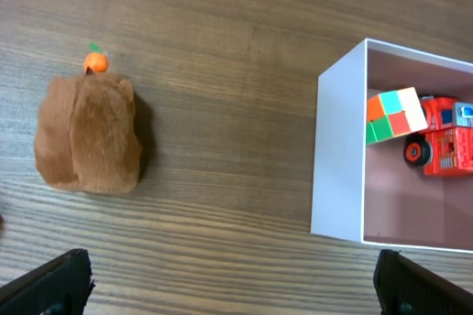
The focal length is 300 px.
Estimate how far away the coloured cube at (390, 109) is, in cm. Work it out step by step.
True span: about 4.8 cm
Edge pixels: (386, 93), (397, 135)
Span in the image = sqrt((397 - 386)^2 + (135 - 93)^2) = 43 px
Depth = focal length * true span / span in the image = 300 * 4.8 / 43 = 33.5 cm
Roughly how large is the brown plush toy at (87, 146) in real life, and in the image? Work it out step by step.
True span: about 10.1 cm
Edge pixels: (84, 190), (94, 72)
Span in the image = sqrt((94 - 84)^2 + (190 - 72)^2) = 118 px
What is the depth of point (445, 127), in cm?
33.1
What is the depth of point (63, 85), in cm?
23.2
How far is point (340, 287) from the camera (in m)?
0.336
